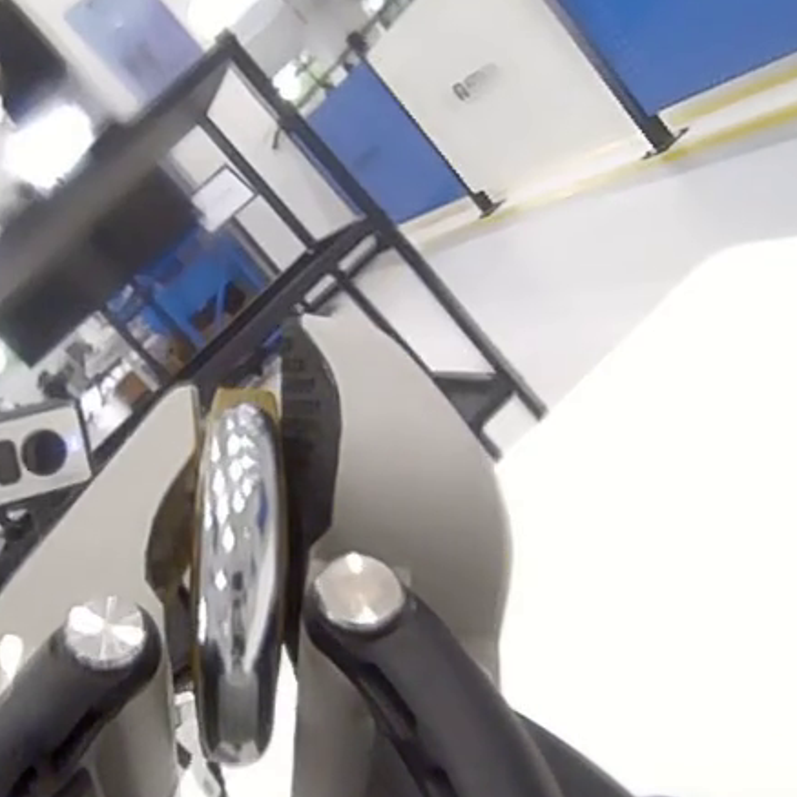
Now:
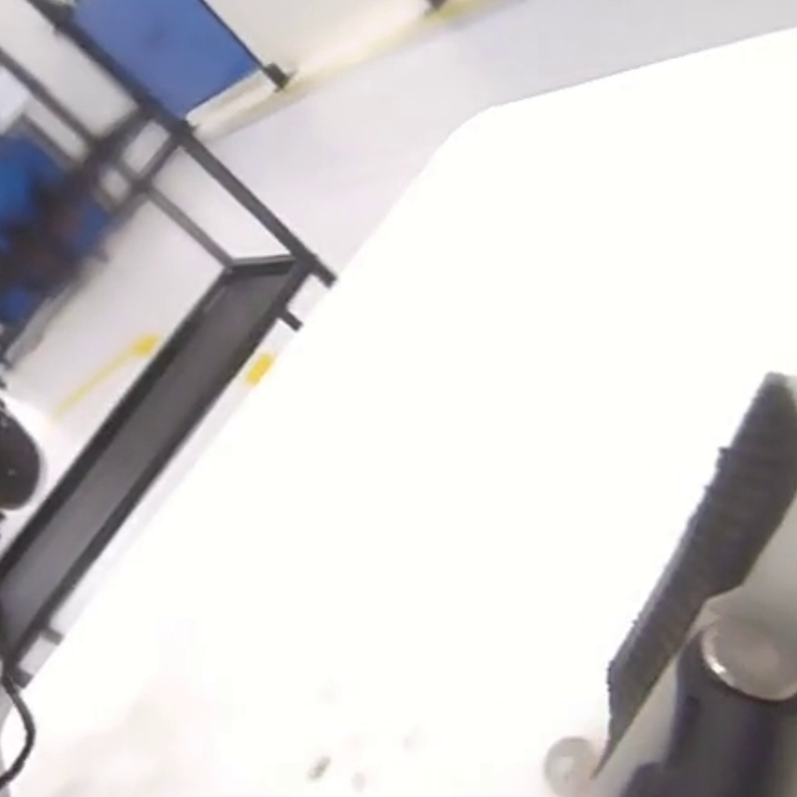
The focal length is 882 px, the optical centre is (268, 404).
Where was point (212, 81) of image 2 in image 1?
[419, 202]
